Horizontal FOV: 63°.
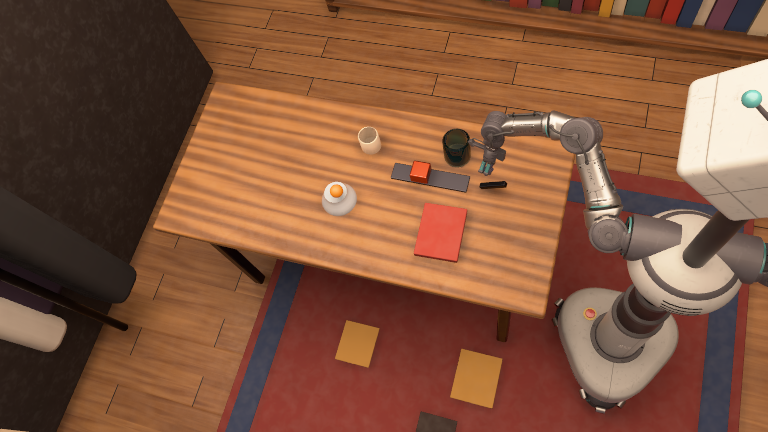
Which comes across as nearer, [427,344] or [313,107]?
[313,107]

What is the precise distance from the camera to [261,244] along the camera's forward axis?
209.2 cm

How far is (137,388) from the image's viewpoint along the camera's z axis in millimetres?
2736

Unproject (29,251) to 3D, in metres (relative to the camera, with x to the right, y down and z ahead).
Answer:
(-1.131, 0.113, 2.004)

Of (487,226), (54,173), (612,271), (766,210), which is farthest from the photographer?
(612,271)

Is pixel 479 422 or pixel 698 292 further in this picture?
pixel 479 422

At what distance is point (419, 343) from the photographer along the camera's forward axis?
2607 millimetres

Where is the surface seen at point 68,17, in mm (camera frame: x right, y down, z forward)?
(-1168, -735, 2324)

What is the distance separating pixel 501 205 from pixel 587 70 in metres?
1.340

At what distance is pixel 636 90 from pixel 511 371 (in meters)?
1.444

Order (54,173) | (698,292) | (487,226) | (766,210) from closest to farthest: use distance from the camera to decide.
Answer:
(766,210), (698,292), (487,226), (54,173)

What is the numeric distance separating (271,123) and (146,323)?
120.7 centimetres

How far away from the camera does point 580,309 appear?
230.6 centimetres

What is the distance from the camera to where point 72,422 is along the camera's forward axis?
2721 millimetres

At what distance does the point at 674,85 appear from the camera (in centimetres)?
291.3

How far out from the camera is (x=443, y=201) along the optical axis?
2053mm

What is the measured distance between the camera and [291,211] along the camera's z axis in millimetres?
2123

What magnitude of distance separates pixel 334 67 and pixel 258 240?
143.7 cm

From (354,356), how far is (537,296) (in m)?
0.993

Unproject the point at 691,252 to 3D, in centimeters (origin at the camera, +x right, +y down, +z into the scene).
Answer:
(65.8, 7.8, 134.4)

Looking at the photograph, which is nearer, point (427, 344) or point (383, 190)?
point (383, 190)

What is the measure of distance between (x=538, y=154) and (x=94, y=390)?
84.44 inches

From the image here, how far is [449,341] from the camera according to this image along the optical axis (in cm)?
259.1
